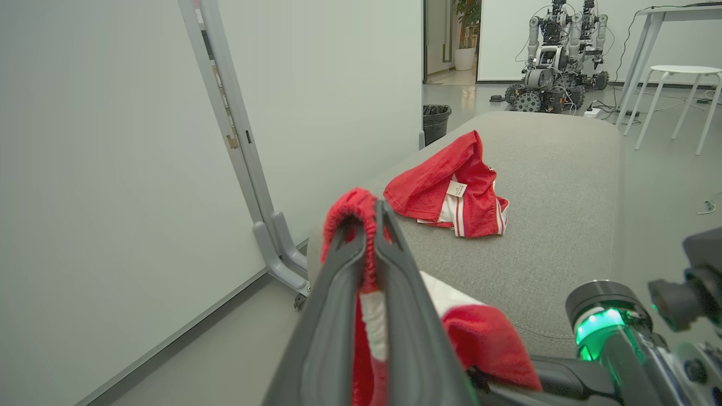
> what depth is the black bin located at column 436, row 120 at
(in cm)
Estimated at 147.4 centimetres.
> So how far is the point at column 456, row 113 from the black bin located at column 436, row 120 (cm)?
roughly 145.2 centimetres
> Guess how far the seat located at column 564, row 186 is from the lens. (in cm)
That's 57.2 centimetres.
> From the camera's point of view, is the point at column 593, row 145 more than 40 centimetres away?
yes
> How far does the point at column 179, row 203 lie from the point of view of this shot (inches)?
It's roughly 25.4 inches from the lens.
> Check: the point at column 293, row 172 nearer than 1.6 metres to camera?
yes
